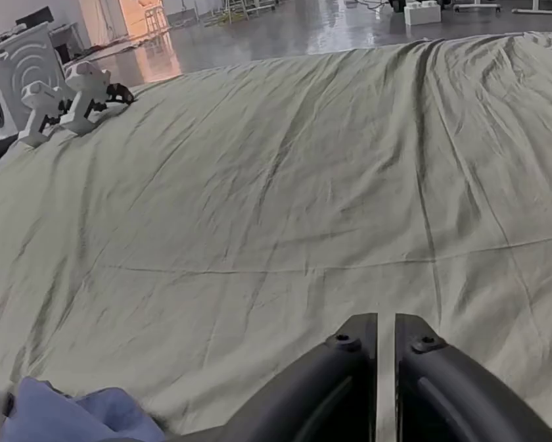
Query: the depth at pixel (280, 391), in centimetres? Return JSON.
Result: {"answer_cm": 7.6}
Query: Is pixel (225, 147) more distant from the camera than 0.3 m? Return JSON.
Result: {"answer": true}
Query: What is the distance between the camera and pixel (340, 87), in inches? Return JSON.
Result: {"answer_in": 27.9}
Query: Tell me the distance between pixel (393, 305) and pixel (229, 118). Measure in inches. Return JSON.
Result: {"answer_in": 20.8}
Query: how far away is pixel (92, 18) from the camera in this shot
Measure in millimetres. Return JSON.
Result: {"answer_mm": 6179}
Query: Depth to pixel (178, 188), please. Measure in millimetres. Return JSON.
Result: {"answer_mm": 556}
